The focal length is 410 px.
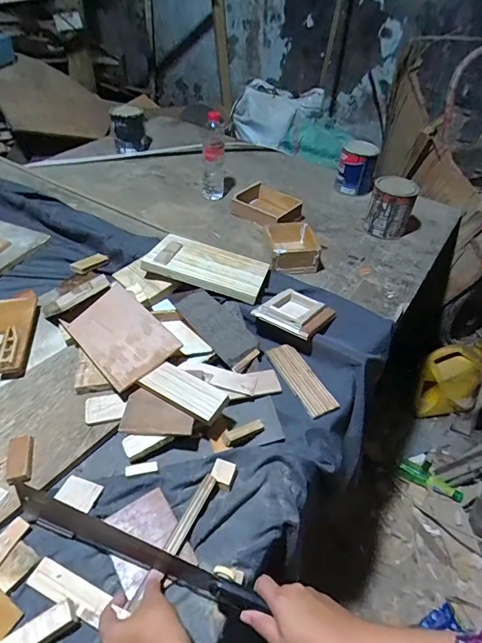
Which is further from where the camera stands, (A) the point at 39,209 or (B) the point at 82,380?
(A) the point at 39,209

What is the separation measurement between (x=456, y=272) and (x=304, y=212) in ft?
1.67

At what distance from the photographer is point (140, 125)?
137.8cm

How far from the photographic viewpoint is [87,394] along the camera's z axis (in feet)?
2.15

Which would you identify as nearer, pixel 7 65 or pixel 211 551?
pixel 211 551

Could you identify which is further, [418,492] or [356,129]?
[356,129]

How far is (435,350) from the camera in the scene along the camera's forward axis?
141.0 cm

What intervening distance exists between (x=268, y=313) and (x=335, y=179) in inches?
30.69

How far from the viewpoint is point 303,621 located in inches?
15.58

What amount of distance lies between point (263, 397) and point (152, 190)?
86.5 cm

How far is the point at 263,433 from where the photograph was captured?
63.4cm

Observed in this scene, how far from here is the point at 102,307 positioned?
0.73 metres

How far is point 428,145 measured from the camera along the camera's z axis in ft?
4.14

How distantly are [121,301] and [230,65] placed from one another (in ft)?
7.54

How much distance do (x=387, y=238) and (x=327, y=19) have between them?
1.53 metres

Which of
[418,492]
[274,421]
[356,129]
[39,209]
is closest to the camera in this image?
[274,421]

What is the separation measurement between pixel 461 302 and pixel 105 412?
119.5 cm

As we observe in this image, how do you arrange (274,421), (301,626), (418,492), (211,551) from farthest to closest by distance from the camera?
(418,492) → (274,421) → (211,551) → (301,626)

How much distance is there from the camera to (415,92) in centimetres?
143.0

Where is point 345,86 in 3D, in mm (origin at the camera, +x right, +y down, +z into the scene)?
(564, -1271, 2197)

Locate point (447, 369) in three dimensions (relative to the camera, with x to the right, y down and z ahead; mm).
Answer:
(731, 171, 1434)

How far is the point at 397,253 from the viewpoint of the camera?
1.05 meters

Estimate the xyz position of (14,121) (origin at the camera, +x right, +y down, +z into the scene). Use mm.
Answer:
(-999, -883, 1790)
